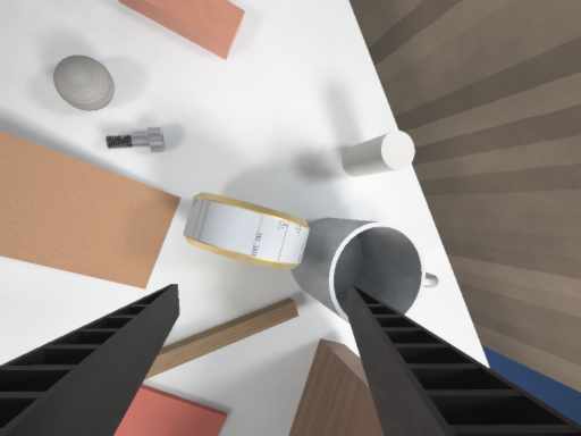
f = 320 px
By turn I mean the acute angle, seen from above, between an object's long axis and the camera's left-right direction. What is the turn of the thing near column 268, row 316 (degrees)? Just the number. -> 16
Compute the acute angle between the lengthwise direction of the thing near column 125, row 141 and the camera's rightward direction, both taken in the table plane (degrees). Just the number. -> 7
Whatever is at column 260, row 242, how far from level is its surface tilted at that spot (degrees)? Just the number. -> 1
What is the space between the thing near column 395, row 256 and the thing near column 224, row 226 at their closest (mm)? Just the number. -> 7
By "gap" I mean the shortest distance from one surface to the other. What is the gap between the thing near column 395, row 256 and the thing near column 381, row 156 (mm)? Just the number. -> 42
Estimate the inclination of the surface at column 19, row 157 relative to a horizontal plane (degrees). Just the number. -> 9
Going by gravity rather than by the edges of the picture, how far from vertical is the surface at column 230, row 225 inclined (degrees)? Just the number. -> 65
